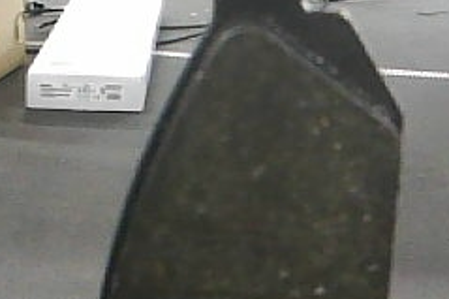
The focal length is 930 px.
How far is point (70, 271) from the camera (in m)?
0.74
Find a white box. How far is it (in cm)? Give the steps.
Position in the image: (91, 64)
Edge pixels: (45, 43), (152, 48)
Size in the image = √((152 - 45)² + (48 - 43)²) = 107 px
Real size ≈ 14.0 cm
Depth = focal length × real size / size in the image = 930 × 14.0 / 107 = 121.7 cm
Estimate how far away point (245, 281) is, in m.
0.11
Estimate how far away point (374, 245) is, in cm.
11.4
